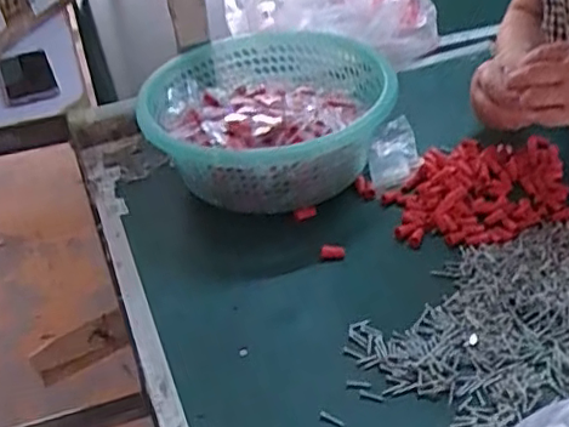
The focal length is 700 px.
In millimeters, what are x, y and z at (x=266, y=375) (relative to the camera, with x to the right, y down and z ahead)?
(-15, 135, 586)

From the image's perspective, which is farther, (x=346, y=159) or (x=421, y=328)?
(x=346, y=159)

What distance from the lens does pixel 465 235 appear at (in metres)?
0.69

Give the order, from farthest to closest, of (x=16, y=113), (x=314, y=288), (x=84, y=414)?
(x=84, y=414), (x=16, y=113), (x=314, y=288)

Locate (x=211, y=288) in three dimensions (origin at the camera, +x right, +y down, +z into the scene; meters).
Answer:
(-0.069, 0.071, 0.672)

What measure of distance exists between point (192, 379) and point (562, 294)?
0.32 meters

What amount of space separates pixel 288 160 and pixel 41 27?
0.72 meters

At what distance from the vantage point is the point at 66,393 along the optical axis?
154.8 cm

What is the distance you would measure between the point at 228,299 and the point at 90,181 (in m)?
0.27

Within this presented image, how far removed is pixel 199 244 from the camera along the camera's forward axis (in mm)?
723

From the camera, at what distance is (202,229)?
0.74 meters

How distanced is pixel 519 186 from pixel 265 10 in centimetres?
51.9

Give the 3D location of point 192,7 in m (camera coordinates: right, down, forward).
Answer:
(-0.112, -0.249, 0.854)

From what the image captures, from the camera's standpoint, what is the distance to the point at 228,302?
0.65 meters

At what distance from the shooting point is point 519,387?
0.54 meters

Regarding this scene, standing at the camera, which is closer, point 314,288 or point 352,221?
point 314,288

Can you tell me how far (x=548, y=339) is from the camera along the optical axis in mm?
580

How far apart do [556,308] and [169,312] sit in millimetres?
341

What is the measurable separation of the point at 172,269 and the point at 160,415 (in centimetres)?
17.4

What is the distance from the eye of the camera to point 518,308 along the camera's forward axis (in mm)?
607

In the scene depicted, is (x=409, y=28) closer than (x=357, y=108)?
No

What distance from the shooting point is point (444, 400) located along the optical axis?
1.783 ft

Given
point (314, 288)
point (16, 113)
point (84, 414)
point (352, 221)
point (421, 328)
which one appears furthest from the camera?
point (84, 414)
